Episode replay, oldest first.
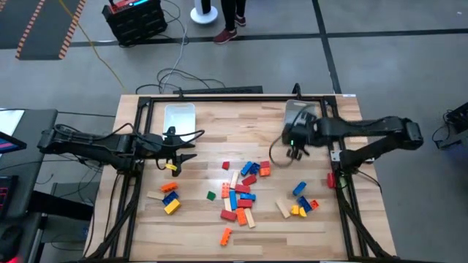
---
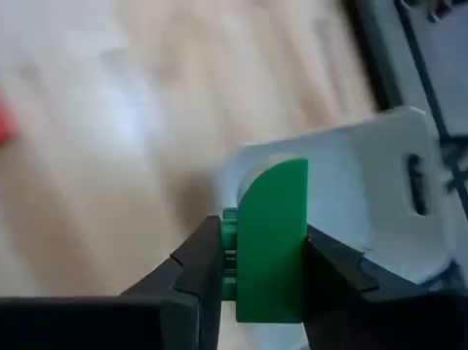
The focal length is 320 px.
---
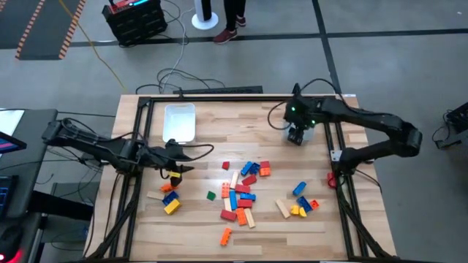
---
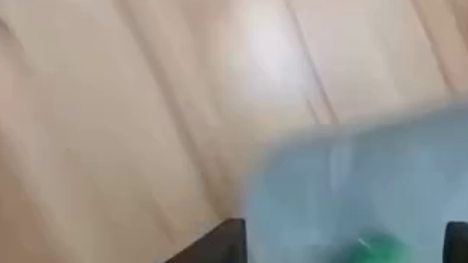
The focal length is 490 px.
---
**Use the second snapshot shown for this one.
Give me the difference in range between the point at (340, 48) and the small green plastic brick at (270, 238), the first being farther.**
0.244 meters

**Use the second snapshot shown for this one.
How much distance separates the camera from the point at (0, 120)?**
0.190 meters

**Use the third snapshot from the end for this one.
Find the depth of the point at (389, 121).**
0.272 meters

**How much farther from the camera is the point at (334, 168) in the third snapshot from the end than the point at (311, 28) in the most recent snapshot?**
0.075 meters

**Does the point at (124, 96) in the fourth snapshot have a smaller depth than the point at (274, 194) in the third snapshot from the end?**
no

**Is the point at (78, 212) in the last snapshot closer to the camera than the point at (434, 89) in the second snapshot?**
yes

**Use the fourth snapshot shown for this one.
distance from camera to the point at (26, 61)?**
0.245 meters

